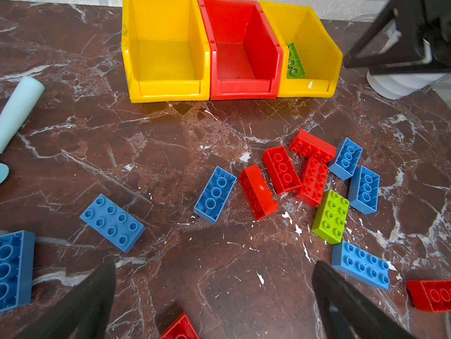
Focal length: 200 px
[request] What's the depth to the blue lego at (365, 181)?
A: 19.6 centimeters B: 31.1 centimeters
[reply] B: 31.1 centimeters
[request] To pick up the small blue studded plastic brick at (353, 261), how wide is it across?
A: 3.6 centimeters B: 2.0 centimeters C: 6.6 centimeters D: 12.2 centimeters
[reply] A: 3.6 centimeters
[request] What's the biggest dimension of the blue lego at (365, 181)?
A: 11.3 centimeters B: 7.2 centimeters
[reply] B: 7.2 centimeters
[request] Would you mind estimating how wide the blue lego at (365, 181) is?
A: 4.3 centimeters B: 9.6 centimeters C: 14.3 centimeters D: 6.4 centimeters
[reply] A: 4.3 centimeters
